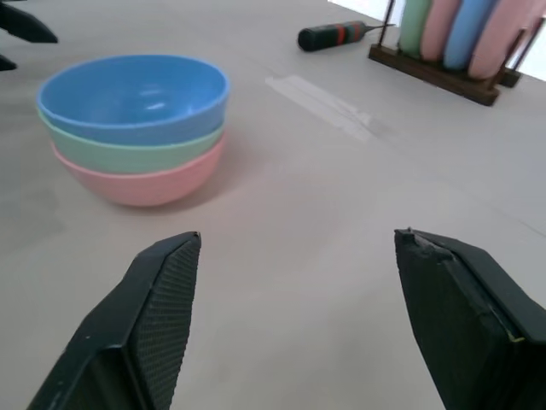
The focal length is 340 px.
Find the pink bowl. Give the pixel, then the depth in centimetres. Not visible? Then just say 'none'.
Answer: [136, 180], 23 centimetres
